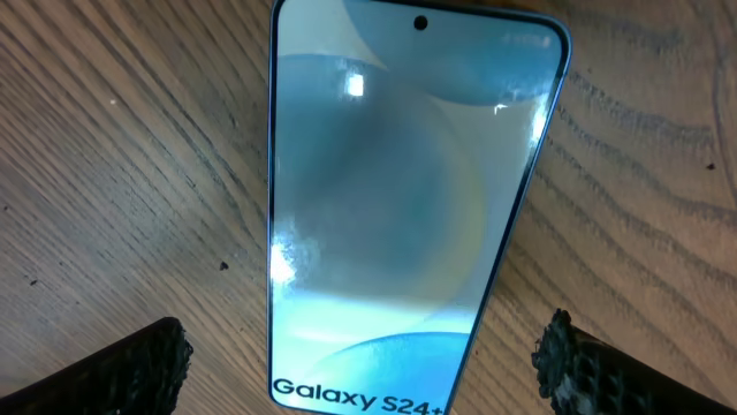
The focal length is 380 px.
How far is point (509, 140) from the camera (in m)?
0.100
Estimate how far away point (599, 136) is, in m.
0.108
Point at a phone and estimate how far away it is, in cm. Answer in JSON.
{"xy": [416, 85], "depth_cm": 9.6}
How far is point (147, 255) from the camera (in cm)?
13.8
